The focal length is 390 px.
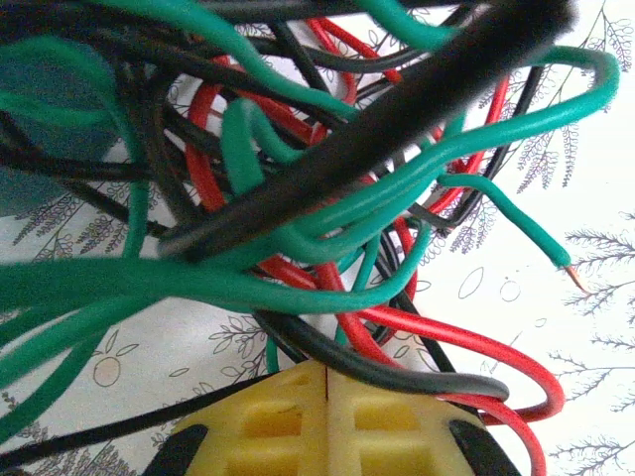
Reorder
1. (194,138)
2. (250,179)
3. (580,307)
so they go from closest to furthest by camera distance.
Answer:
1. (250,179)
2. (194,138)
3. (580,307)

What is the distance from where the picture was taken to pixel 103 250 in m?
0.118

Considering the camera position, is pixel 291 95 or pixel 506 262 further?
pixel 506 262

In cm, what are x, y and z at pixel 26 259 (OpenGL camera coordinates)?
(-9.1, -0.6, -11.8)

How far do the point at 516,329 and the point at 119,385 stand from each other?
0.377 feet

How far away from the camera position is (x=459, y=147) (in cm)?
6.1

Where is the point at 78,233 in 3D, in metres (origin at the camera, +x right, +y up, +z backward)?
(-0.075, 0.002, -0.119)

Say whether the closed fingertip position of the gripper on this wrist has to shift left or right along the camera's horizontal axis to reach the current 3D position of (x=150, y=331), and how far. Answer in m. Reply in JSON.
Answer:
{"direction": "left", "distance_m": 0.052}

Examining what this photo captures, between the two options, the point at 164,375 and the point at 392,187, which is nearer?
the point at 392,187

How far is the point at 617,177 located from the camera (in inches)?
4.55

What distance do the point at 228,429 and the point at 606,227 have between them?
117 millimetres

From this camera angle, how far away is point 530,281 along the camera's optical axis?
111mm

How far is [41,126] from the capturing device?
0.087m

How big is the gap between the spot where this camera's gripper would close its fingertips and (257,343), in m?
0.027

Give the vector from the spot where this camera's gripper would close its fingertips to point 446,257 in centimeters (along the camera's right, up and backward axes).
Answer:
(3.5, 2.9, -2.0)

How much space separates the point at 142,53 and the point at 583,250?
122 millimetres

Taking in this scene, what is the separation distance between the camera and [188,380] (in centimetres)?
11.0

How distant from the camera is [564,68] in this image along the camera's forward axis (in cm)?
12.2

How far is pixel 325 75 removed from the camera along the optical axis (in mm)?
124

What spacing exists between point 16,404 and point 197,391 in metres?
0.053

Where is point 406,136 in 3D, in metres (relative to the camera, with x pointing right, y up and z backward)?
(0.008, 0.010, -0.036)

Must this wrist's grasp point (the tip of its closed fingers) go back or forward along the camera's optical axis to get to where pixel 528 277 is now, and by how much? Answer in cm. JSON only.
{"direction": "forward", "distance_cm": 1.8}

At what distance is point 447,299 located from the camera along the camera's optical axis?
111 mm

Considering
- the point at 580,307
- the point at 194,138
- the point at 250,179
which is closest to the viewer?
the point at 250,179

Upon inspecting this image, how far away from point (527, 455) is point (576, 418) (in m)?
0.017

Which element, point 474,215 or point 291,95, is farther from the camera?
point 474,215

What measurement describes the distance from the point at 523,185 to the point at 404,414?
0.081 m
